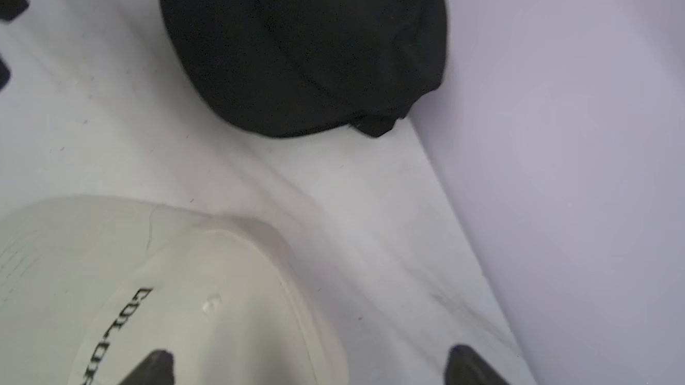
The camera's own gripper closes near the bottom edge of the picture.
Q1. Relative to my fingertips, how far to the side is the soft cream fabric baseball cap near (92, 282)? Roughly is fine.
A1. Left: 14cm.

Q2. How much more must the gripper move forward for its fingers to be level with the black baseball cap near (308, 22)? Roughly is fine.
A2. Around 23cm.

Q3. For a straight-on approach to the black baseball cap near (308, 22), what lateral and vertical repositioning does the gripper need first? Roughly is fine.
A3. Left: 0cm, up: 6cm.

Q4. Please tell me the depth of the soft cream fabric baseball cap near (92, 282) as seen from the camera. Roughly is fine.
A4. Around 22cm.

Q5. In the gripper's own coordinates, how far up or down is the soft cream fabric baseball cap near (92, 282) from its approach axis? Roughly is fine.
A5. Down: 7cm.

